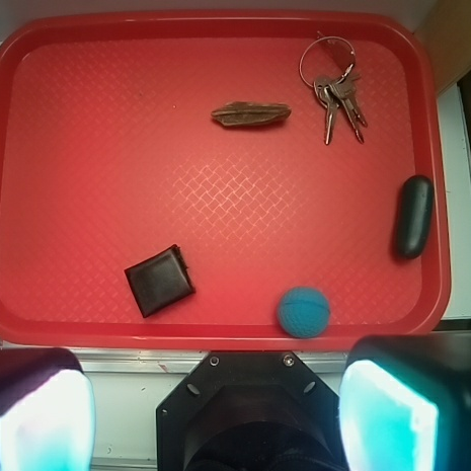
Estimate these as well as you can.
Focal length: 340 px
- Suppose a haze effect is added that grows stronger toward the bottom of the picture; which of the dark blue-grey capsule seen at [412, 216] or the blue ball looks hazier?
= the blue ball
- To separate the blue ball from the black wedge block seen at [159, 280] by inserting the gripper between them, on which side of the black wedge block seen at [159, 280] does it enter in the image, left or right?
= right
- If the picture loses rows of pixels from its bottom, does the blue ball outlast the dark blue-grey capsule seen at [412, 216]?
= no
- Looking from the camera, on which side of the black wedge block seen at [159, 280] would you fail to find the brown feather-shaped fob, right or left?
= left
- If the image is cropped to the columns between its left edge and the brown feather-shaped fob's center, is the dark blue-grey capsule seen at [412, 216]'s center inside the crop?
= no
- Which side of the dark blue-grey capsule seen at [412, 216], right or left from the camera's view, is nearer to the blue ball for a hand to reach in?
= left
